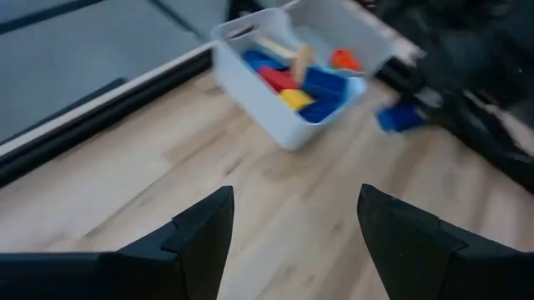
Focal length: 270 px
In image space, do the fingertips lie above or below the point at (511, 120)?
below
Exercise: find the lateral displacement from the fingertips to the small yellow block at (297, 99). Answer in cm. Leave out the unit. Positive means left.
-2.5
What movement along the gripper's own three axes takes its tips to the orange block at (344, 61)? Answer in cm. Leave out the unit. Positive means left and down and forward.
-12.4, -4.4, +42.0
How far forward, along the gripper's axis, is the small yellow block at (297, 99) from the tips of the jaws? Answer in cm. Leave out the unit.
25.9
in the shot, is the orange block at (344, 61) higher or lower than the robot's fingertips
higher
